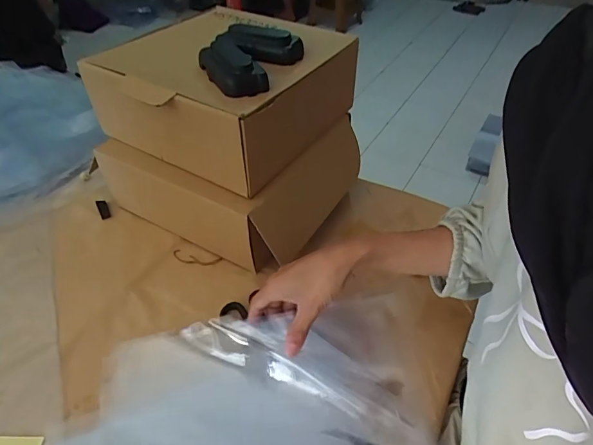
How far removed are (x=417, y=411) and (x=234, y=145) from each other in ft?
1.06

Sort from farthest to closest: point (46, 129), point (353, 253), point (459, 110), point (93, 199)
point (459, 110), point (46, 129), point (93, 199), point (353, 253)

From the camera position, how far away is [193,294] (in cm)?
50.5

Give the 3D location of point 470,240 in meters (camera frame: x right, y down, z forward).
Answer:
(0.164, 0.017, 0.393)

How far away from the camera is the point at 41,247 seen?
56.5cm

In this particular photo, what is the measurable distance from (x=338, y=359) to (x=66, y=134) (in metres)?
0.66

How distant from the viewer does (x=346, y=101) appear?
1.869 ft

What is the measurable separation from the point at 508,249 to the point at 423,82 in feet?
7.13

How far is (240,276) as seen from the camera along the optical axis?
20.63 inches

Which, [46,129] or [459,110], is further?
[459,110]

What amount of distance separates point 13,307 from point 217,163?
29.3 centimetres

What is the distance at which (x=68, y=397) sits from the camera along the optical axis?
0.42m

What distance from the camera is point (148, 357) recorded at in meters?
0.41

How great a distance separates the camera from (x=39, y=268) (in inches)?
20.92

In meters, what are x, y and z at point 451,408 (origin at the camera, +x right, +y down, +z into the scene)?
(0.155, 0.185, 0.416)

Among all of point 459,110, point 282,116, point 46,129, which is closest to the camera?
point 282,116

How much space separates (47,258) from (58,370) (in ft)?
0.57

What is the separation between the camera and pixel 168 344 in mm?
415

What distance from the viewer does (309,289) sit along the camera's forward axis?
388 mm

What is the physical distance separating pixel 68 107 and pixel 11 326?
0.56 metres

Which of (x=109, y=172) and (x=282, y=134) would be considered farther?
(x=109, y=172)

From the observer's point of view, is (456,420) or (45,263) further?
(45,263)

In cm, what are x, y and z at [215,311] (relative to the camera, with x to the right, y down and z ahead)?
(-9.6, 10.6, 49.7)
